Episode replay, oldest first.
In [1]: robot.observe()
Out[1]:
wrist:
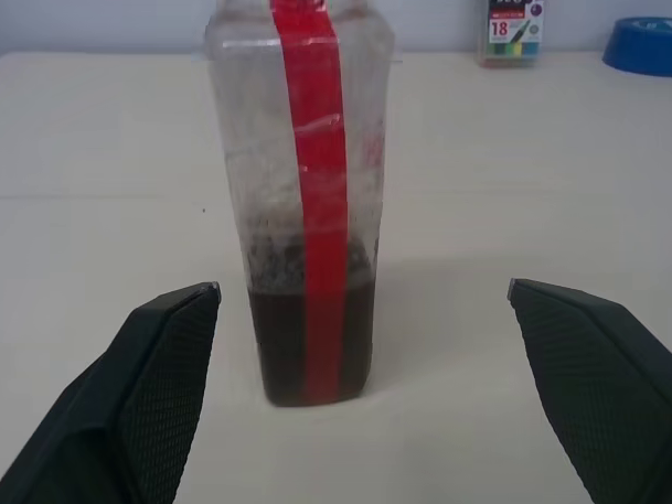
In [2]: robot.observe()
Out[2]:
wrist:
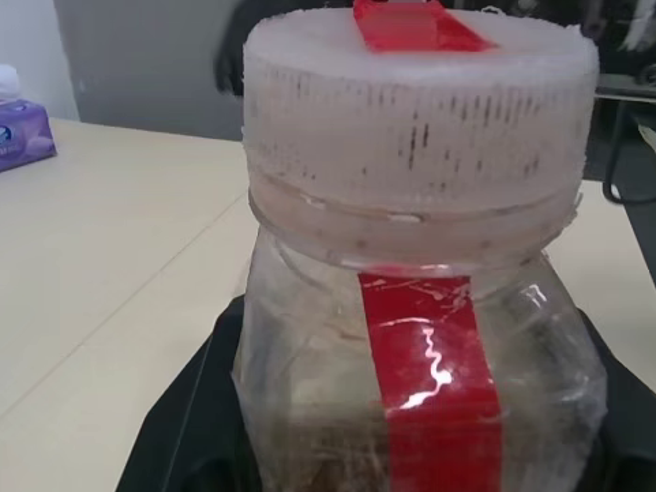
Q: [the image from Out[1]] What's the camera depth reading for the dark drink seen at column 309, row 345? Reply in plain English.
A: Relative to the camera, the dark drink seen at column 309, row 345 sits at a depth of 16.3 centimetres.
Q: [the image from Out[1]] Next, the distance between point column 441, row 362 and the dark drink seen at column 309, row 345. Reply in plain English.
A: The distance from point column 441, row 362 to the dark drink seen at column 309, row 345 is 6.6 centimetres.
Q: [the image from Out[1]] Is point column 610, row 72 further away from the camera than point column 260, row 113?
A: Yes.
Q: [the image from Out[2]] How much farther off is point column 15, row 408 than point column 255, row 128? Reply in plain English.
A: Seen from the camera, point column 15, row 408 lies further off than point column 255, row 128 by about 26.1 centimetres.
